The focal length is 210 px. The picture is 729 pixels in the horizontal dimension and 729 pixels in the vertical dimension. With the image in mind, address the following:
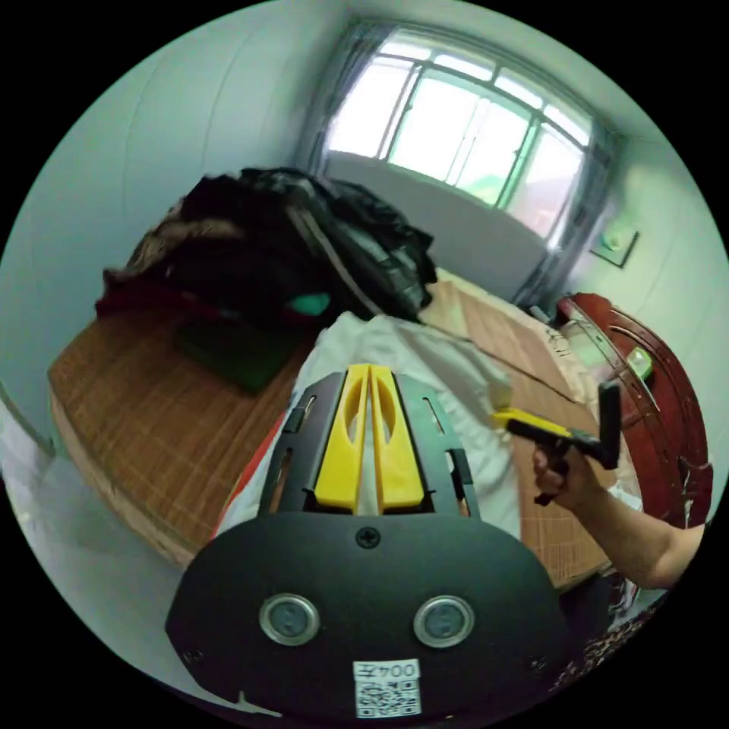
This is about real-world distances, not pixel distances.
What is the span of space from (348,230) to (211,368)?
46.1 cm

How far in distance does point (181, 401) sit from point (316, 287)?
1.196 ft

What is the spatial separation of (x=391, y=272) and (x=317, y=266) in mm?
191

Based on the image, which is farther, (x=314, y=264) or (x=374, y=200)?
(x=374, y=200)

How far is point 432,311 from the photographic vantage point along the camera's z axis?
915 mm

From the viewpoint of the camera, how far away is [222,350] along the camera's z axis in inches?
15.28

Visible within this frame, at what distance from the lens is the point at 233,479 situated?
10.36 inches

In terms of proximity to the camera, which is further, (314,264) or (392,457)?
(314,264)

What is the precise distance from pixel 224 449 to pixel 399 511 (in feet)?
1.132

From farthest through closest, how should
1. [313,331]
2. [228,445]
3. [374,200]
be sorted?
[374,200]
[313,331]
[228,445]

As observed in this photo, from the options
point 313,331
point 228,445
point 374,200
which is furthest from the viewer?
point 374,200

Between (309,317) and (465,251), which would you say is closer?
(309,317)

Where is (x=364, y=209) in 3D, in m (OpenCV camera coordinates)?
(-0.014, -0.494, 0.545)

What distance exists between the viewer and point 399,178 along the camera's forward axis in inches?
62.53

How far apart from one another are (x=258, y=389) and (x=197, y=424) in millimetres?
133

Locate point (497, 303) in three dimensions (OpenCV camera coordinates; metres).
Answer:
(1.026, -0.539, 1.487)

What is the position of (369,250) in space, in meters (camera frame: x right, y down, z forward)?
(0.000, -0.298, 0.484)

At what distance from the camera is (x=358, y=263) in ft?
1.500

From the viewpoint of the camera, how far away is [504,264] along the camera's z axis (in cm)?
192.9

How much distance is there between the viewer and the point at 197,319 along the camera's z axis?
407mm

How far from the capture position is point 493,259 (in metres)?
1.924

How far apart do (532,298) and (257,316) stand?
9.011 feet

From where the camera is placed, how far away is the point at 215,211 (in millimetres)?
312
